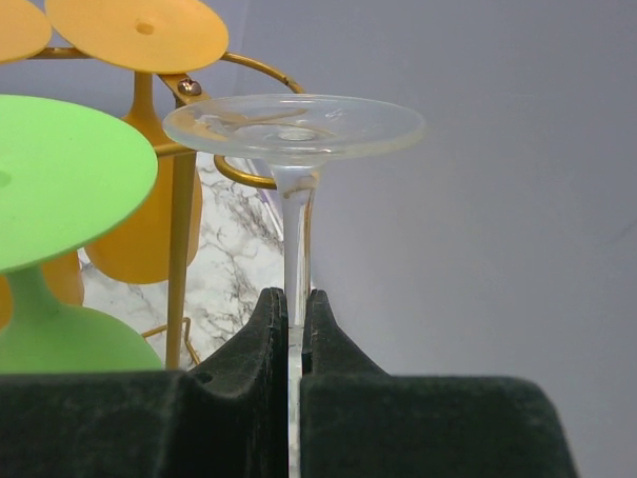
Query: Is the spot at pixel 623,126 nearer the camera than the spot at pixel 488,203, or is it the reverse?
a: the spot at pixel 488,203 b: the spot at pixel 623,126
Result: b
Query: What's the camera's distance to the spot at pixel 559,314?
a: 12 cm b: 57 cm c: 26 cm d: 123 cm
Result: c
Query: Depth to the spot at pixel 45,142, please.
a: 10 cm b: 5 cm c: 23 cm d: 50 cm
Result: a
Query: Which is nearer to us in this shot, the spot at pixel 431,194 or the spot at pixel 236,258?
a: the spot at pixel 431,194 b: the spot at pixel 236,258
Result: a
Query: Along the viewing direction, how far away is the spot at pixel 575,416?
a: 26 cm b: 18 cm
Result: a
